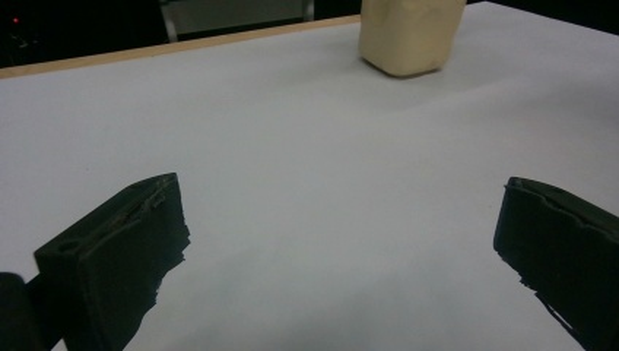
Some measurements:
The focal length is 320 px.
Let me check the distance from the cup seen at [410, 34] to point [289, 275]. 25.7 cm
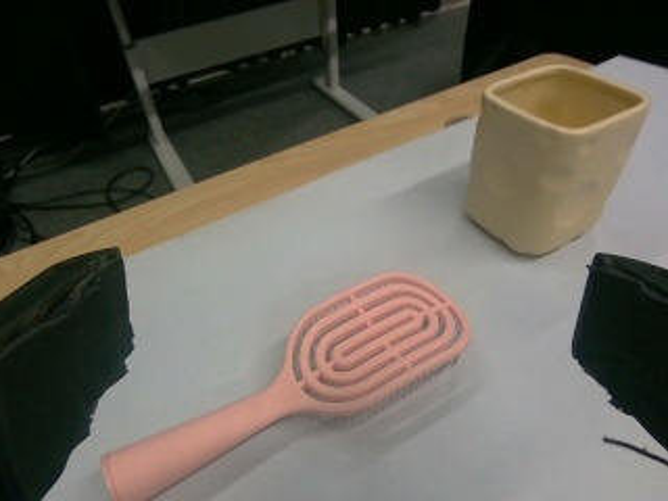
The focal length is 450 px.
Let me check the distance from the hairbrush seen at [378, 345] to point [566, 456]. 11.5 cm
